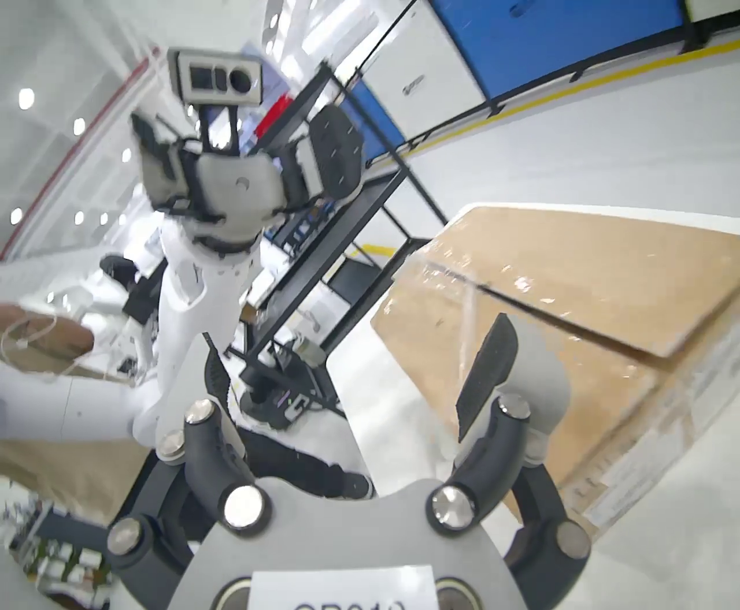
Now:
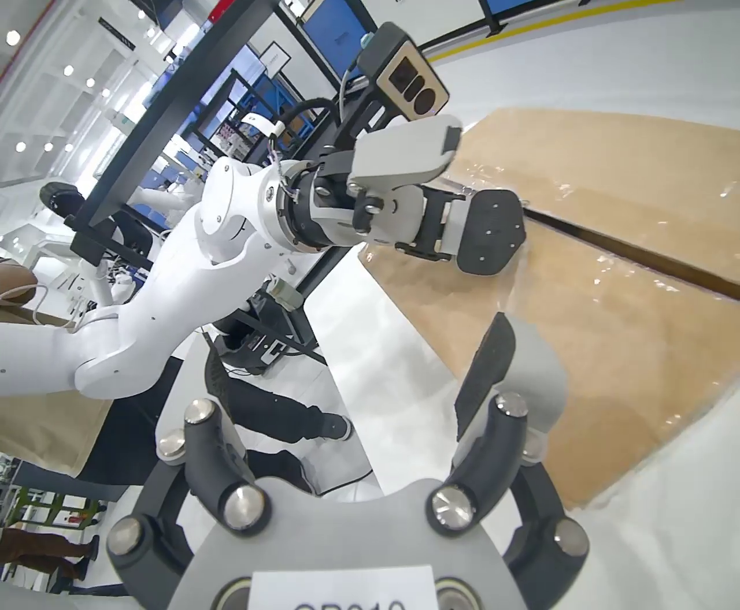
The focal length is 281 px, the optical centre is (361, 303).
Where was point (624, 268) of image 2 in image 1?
[554, 332]
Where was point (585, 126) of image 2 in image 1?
[535, 223]
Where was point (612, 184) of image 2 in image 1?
[549, 269]
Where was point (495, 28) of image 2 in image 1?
[495, 109]
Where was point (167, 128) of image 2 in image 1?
hidden
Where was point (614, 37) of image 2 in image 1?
[603, 108]
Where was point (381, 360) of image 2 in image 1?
[394, 413]
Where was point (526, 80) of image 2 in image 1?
[525, 151]
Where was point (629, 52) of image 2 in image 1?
[618, 120]
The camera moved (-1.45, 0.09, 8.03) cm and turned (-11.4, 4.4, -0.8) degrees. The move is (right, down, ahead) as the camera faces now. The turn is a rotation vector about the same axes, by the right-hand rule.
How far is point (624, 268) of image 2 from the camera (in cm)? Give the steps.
In image 1: (554, 332)
Lens distortion: too large to triangulate
Depth ≈ 15.3 cm
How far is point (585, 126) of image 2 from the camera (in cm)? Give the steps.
In image 1: (535, 223)
Lens distortion: too large to triangulate
Depth ≈ 21.8 cm
